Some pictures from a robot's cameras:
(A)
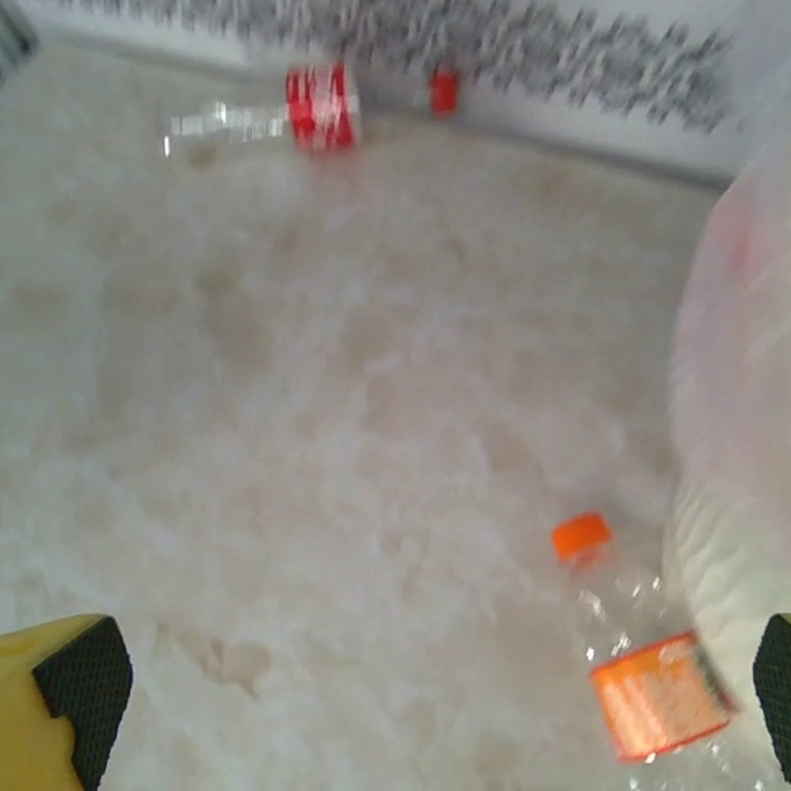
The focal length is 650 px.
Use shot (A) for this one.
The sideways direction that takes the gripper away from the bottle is left.
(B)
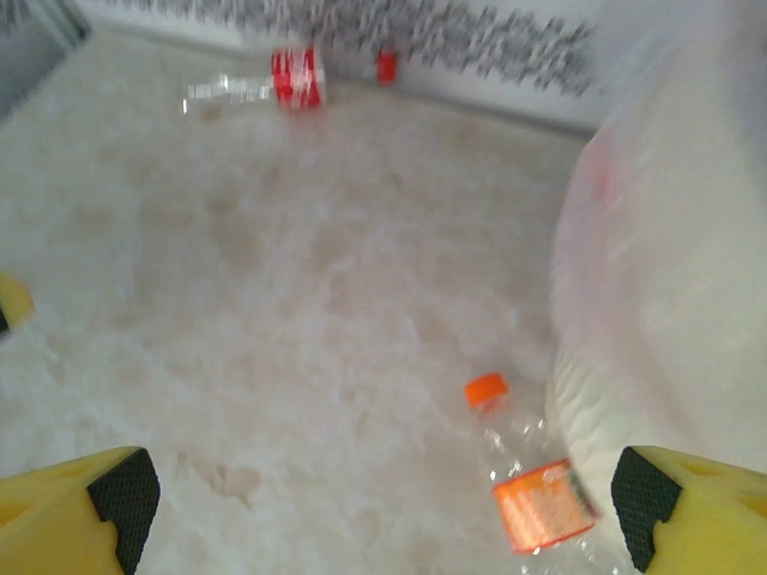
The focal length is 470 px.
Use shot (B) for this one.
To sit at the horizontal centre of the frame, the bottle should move left.
